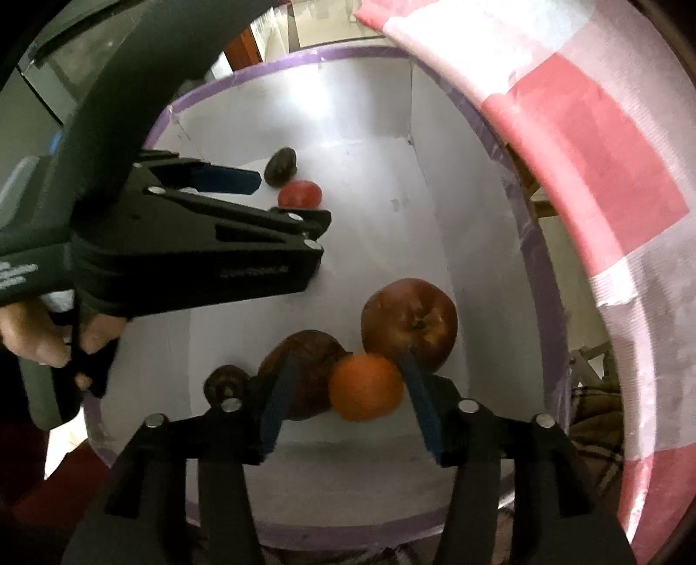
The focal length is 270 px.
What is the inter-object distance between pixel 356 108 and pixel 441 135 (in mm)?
105

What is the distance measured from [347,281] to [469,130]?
148 mm

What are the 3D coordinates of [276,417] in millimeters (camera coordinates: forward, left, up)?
(81, 25, -44)

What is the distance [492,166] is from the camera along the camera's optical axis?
0.401ft

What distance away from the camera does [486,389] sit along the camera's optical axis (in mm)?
151

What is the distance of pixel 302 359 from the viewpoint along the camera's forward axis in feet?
0.519

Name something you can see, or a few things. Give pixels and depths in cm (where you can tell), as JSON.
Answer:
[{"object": "box", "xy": [528, 243], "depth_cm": 10.1}, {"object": "apple", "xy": [411, 324], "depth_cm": 14.8}, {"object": "red-and-white checked cloth", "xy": [587, 144]}, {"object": "brown fruit", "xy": [311, 352], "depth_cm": 16.2}, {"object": "blurred orange", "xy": [365, 386], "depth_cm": 11.6}]

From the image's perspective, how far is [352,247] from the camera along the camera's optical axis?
0.751 ft

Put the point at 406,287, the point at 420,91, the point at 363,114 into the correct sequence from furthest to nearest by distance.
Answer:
1. the point at 363,114
2. the point at 420,91
3. the point at 406,287

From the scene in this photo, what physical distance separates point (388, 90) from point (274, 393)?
0.268 metres

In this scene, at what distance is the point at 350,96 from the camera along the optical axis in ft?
0.713

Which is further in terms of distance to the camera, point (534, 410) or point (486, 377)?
point (486, 377)

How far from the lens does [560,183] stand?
0.051m

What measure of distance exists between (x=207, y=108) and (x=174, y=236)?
23.7cm

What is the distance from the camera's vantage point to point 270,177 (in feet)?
0.804

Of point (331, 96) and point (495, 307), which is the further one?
point (331, 96)

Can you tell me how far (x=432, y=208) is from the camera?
0.233 metres

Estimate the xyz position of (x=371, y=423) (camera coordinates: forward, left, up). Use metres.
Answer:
(0.182, -0.016, -0.101)
